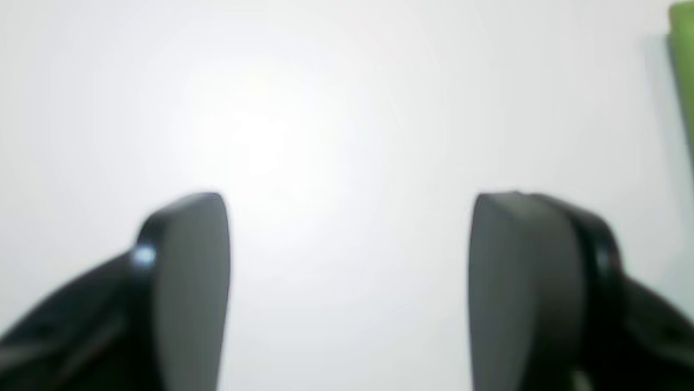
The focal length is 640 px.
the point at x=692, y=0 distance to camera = 0.232m
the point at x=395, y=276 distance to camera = 0.202m
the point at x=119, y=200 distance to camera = 0.221m
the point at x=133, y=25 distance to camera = 0.252m
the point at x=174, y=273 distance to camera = 0.089m
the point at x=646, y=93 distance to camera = 0.224m
